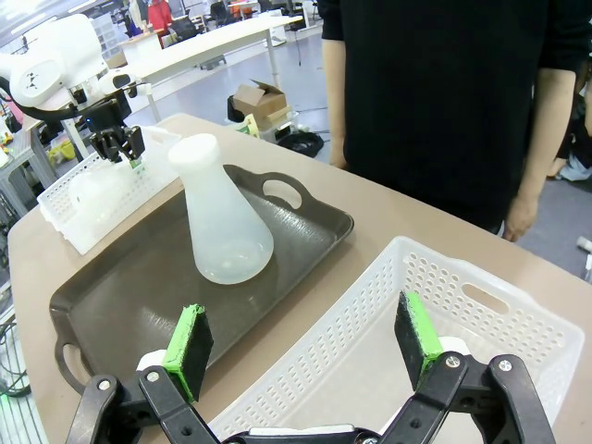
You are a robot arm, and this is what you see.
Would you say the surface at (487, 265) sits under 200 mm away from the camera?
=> Nope
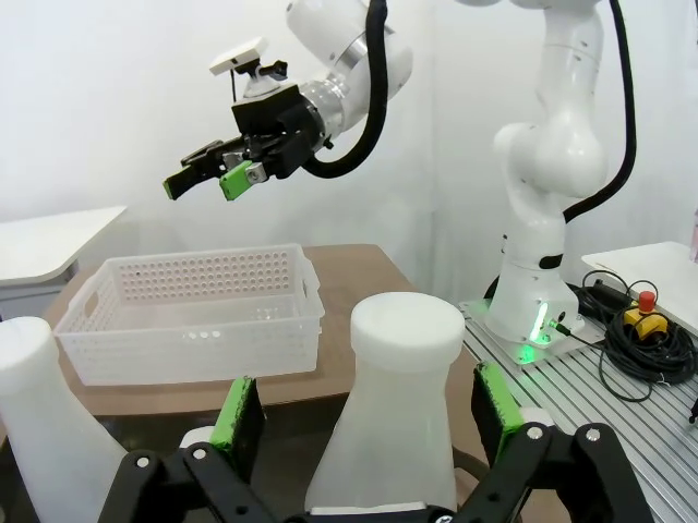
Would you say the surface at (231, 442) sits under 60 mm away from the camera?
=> Nope
